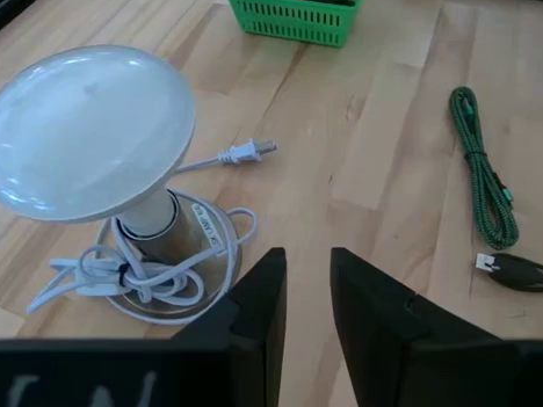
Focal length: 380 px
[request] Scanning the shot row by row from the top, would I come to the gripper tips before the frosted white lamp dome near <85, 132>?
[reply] No
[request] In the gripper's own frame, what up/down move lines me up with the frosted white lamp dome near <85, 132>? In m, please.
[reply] Up: 0.030 m
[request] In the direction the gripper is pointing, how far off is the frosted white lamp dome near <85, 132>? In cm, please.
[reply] 5.2 cm
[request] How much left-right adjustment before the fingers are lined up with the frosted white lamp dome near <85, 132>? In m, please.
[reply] Left: 0.086 m
